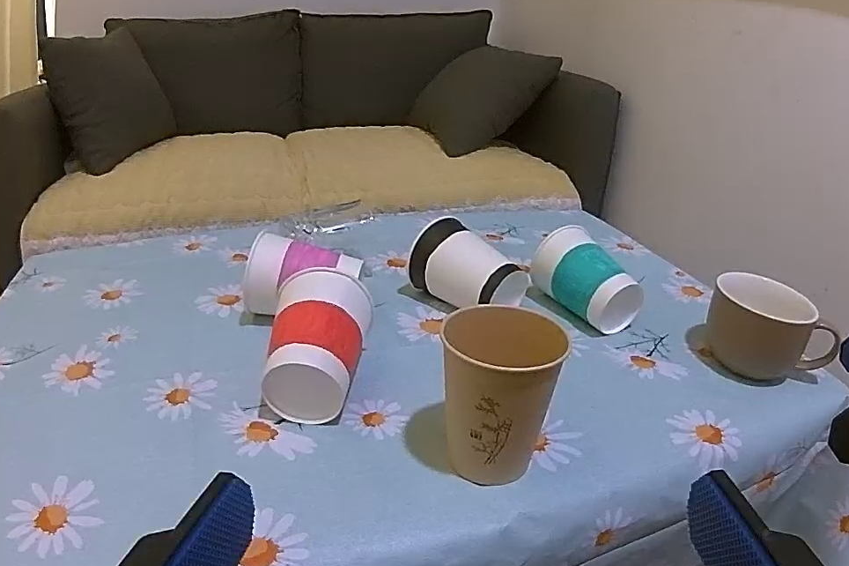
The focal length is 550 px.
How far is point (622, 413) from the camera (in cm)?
37.9
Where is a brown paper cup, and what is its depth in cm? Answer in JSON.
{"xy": [502, 394], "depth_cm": 27.0}
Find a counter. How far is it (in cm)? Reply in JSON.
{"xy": [136, 443], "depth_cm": 29.4}
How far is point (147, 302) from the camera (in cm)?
44.9
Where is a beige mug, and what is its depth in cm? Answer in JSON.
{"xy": [757, 323], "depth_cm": 39.8}
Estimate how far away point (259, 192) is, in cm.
91.4
